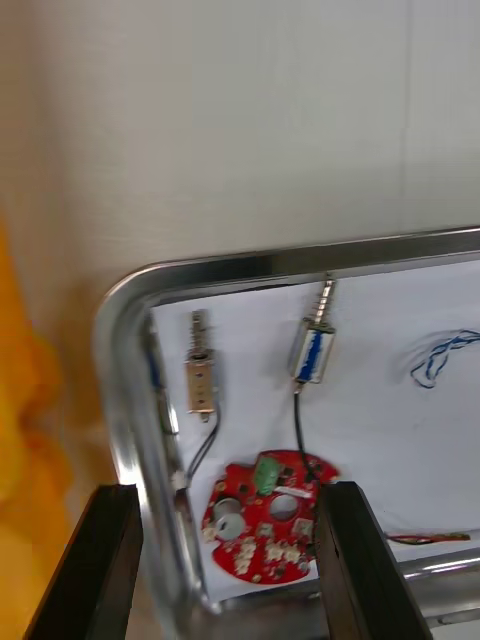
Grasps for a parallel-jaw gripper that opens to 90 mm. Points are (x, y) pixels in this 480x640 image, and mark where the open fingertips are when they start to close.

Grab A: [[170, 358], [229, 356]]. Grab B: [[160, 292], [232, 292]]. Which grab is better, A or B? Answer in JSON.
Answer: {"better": "A", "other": "misses"}

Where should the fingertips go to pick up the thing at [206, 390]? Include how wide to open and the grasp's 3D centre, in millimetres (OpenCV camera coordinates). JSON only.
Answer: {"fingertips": [[166, 377], [234, 373]], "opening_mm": 36, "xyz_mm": [-16, 35, 209]}

